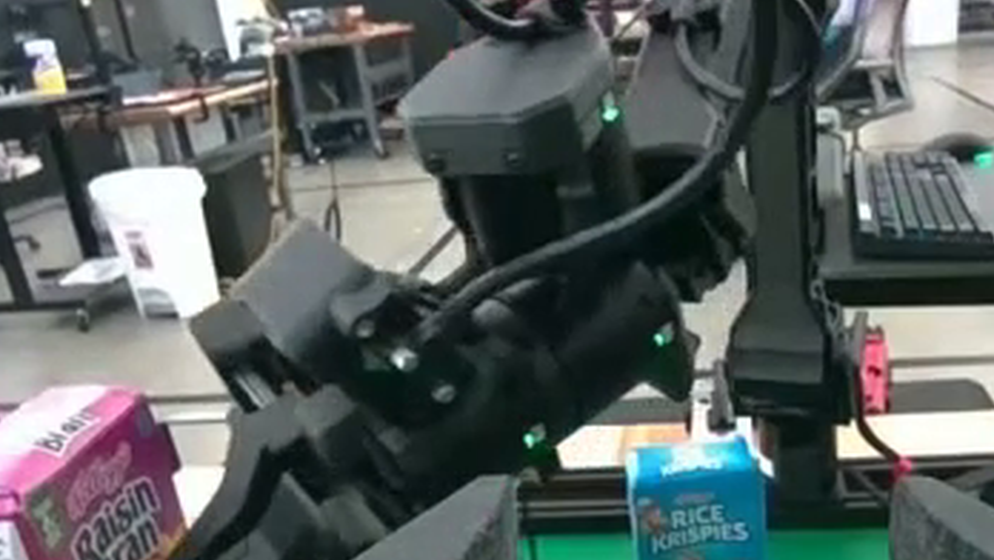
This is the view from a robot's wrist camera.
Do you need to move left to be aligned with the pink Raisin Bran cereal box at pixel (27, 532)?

yep

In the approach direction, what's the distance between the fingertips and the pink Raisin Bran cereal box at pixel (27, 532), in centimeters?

12 centimeters

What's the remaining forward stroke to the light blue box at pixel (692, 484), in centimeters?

36 centimeters

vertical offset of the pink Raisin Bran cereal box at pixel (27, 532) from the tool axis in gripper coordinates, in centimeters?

down by 7 centimeters

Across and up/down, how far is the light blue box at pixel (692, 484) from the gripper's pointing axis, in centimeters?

right by 3 centimeters, then down by 19 centimeters

